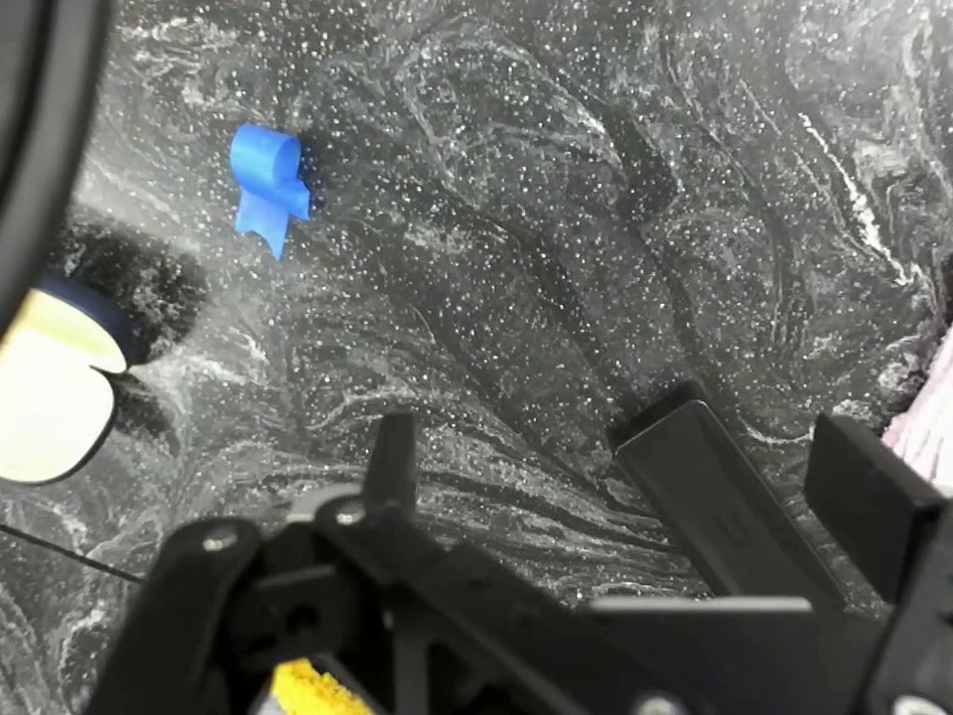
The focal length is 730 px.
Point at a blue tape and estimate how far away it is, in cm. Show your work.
Location: (275, 197)
Edge pixels: (266, 129), (276, 258)
Span in pixels = sqrt((276 - 266)**2 + (258 - 129)**2) = 129 px
Real span ~ 6.0 cm
Depth = focal length * real span / span in pixels = 730 * 6.0 / 129 = 34.0 cm
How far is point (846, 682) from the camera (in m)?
0.083
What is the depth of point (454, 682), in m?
0.100
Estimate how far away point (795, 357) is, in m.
0.336
